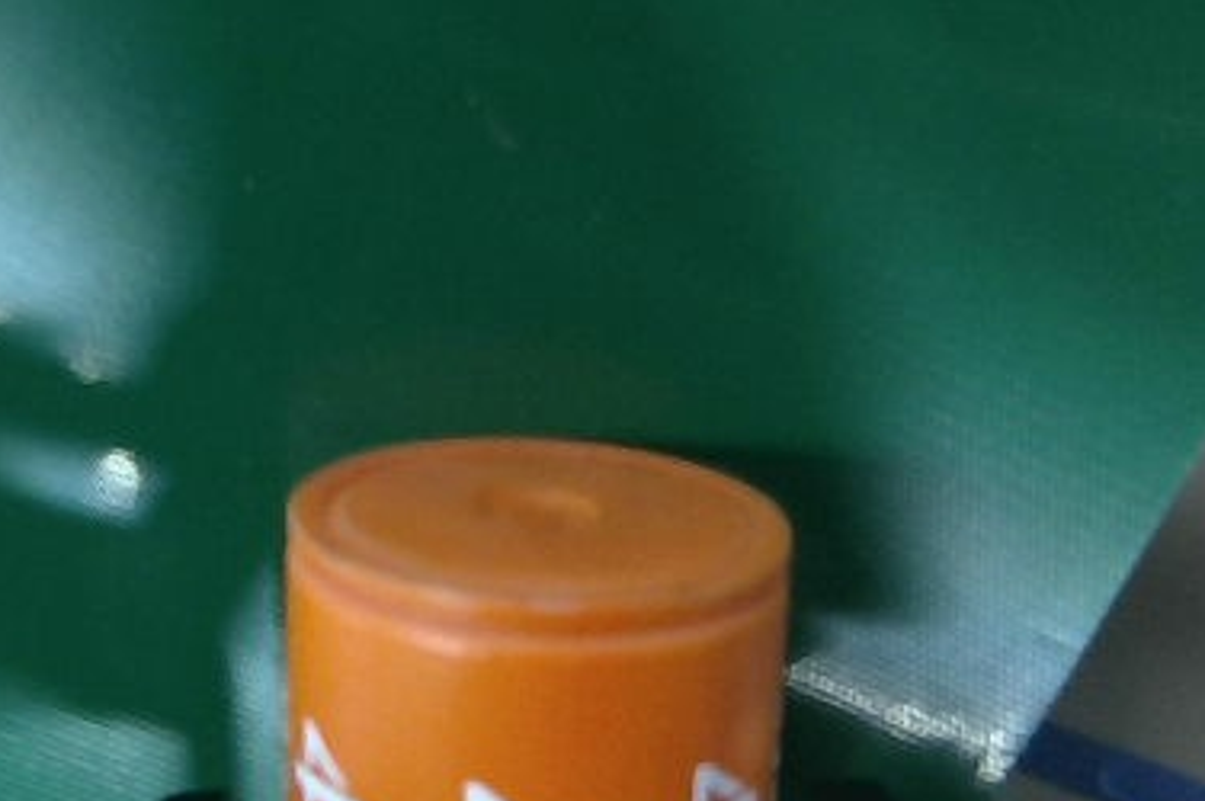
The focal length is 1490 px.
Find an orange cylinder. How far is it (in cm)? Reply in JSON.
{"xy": [536, 626], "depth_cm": 11.7}
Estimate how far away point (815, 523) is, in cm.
15.6
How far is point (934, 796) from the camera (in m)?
0.162
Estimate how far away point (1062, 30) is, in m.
0.147
